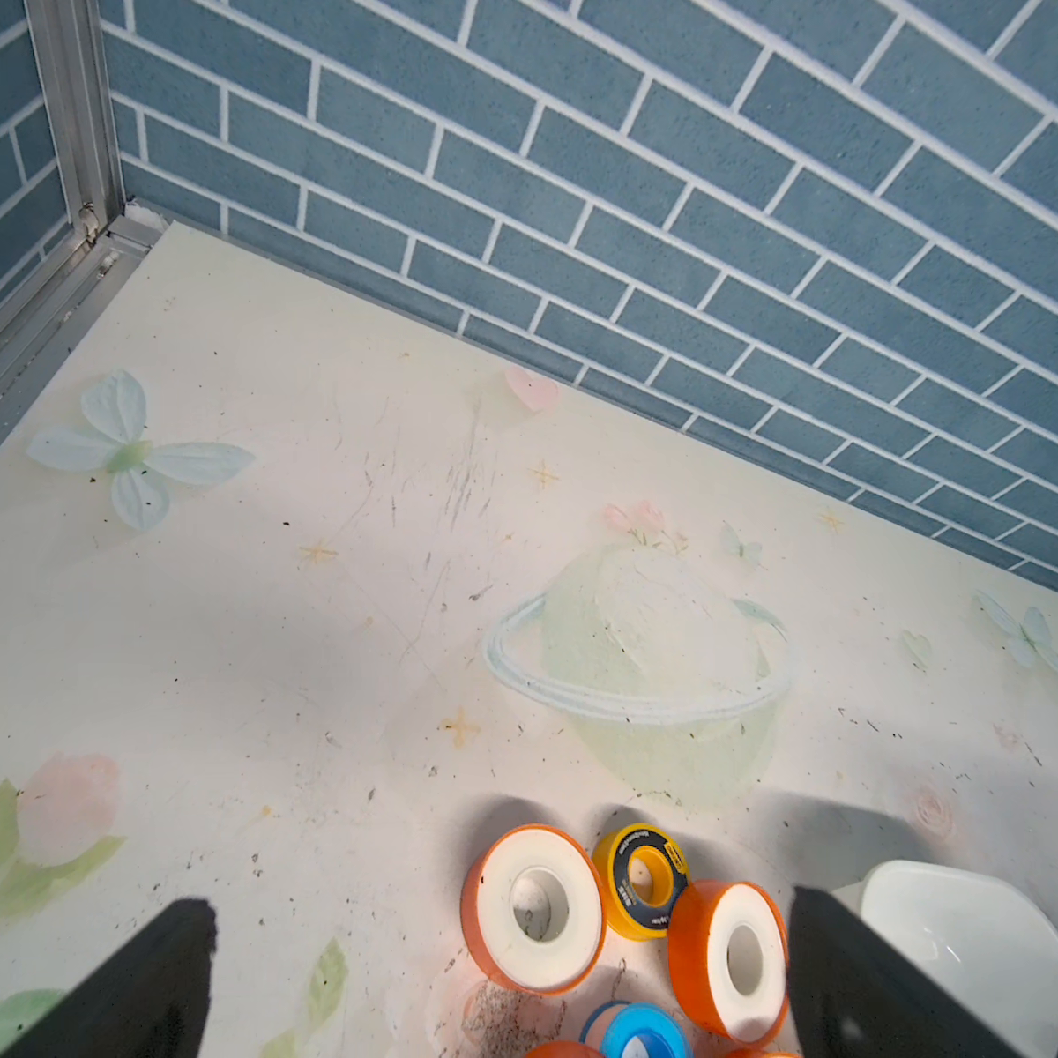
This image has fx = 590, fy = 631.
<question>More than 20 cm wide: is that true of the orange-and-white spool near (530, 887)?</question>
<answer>nope</answer>
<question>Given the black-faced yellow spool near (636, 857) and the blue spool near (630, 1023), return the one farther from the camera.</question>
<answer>the black-faced yellow spool</answer>
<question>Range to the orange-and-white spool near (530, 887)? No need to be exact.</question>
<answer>33 cm</answer>
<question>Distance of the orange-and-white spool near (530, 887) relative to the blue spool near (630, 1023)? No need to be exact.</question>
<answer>7 cm</answer>
